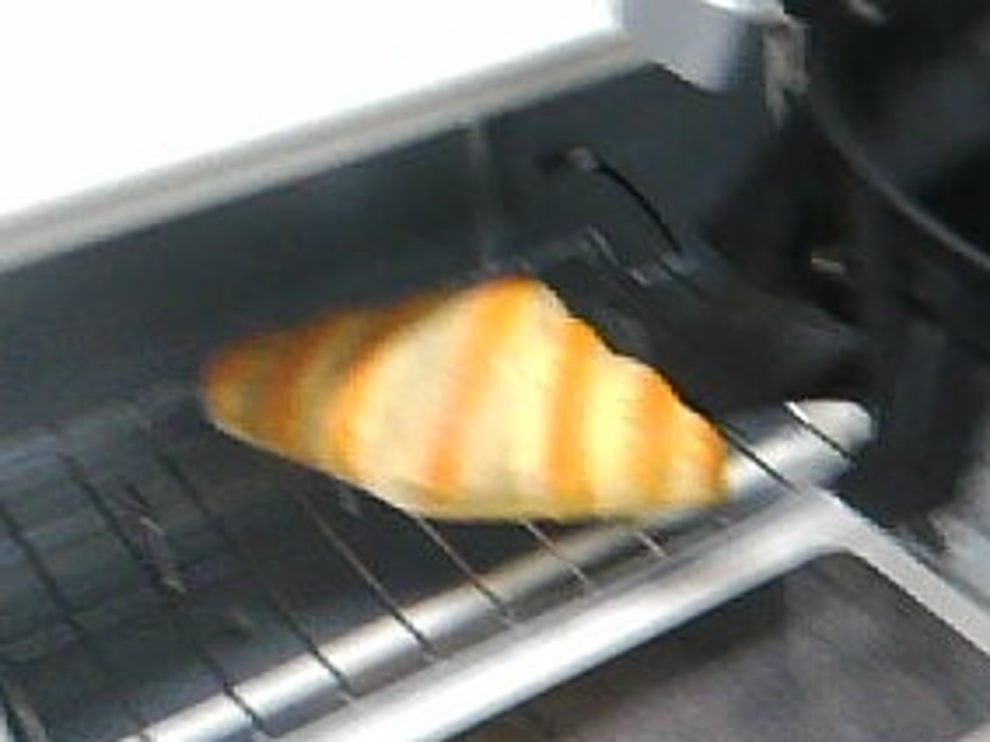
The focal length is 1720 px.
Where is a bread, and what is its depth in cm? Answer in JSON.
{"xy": [456, 404], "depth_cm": 45.6}
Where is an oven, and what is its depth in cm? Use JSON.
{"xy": [232, 729], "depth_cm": 46.0}
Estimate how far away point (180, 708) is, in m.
0.470
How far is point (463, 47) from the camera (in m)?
0.417
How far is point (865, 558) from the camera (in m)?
0.514
